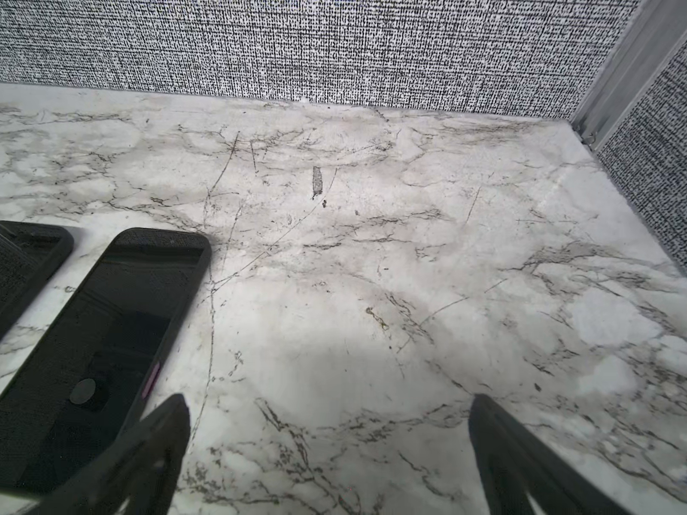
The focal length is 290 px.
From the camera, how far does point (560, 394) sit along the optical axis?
6.87 inches

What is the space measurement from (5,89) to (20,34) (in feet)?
0.24

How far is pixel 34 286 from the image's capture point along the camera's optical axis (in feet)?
0.62

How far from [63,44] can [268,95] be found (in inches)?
11.03

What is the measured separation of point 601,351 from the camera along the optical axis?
7.55 inches

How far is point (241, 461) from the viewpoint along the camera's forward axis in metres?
0.15

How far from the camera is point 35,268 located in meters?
0.19

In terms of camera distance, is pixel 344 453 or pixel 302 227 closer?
pixel 344 453

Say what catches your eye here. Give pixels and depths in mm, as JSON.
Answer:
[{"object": "dark phone case", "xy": [162, 237], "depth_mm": 215}]

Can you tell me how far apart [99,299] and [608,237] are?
1.283 ft

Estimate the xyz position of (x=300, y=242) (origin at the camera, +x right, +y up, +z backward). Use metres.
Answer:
(-0.035, 0.012, -0.231)

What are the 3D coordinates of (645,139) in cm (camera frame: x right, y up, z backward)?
(33.2, 12.2, -32.9)

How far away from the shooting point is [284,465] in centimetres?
14.6

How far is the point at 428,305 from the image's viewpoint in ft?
0.67

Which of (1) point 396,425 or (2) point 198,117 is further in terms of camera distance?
(2) point 198,117

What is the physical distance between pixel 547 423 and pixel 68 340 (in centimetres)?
28.3

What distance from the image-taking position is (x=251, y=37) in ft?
1.08

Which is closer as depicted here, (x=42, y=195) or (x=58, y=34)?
(x=42, y=195)
